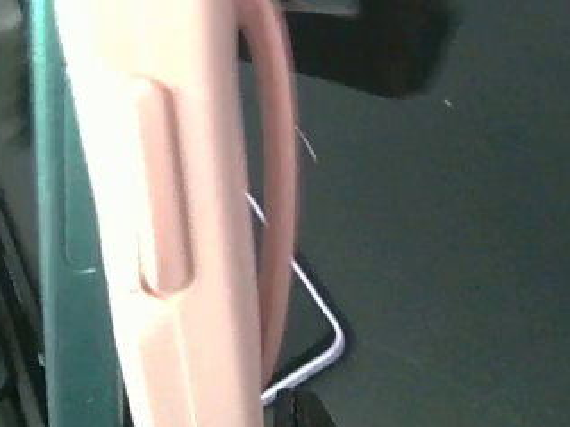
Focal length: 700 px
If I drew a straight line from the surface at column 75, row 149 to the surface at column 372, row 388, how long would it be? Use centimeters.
roughly 35.5 cm
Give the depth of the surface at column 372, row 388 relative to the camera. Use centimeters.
roughly 39.5 cm
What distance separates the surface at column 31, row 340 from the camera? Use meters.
roughly 0.500 m
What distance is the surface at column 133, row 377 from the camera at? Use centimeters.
roughly 6.3 cm
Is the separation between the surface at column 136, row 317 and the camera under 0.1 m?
yep
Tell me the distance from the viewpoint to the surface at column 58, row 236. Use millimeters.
roughly 66 mm
